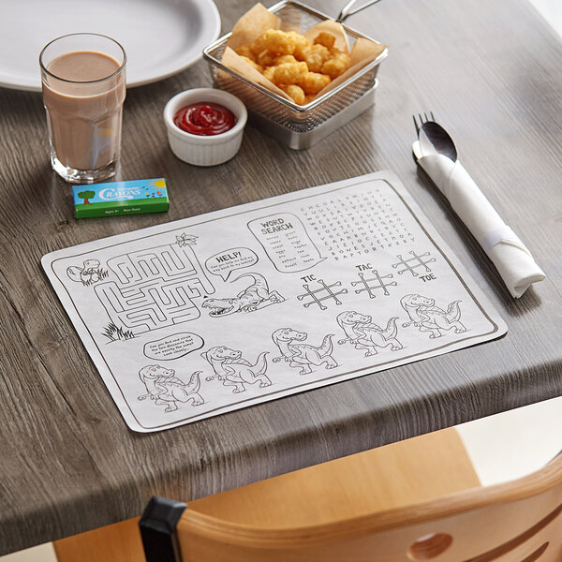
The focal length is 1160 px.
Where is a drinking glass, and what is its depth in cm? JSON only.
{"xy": [84, 104], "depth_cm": 100.2}
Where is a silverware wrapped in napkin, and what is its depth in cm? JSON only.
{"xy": [476, 208], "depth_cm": 102.5}
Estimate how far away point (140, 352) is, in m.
0.924
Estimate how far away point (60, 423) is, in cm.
87.8
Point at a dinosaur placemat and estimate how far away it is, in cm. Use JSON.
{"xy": [267, 299], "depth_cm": 96.9}
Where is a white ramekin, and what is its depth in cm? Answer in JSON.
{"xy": [202, 142], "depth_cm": 105.4}
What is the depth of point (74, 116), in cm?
101.0
